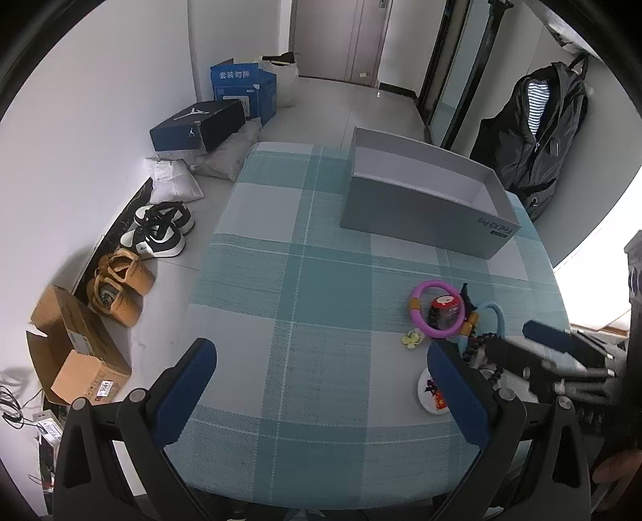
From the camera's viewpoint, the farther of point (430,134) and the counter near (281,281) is point (430,134).
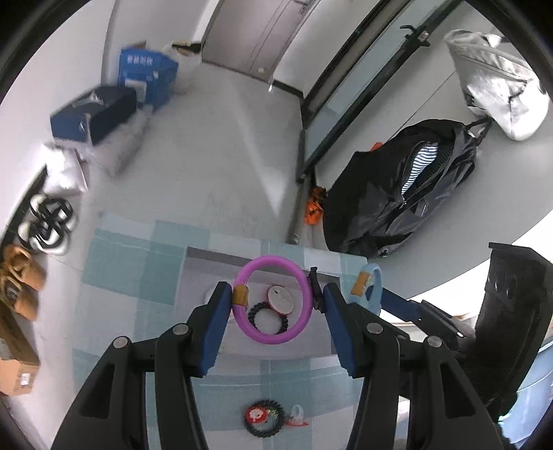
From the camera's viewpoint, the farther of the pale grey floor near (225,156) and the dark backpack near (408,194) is the pale grey floor.
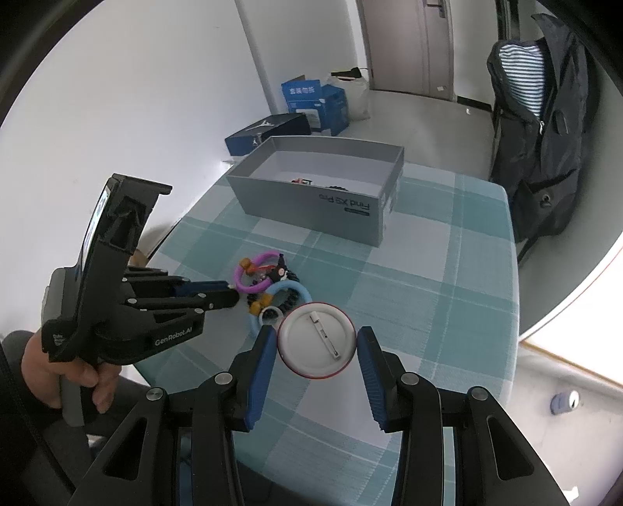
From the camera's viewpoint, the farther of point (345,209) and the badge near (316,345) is point (345,209).
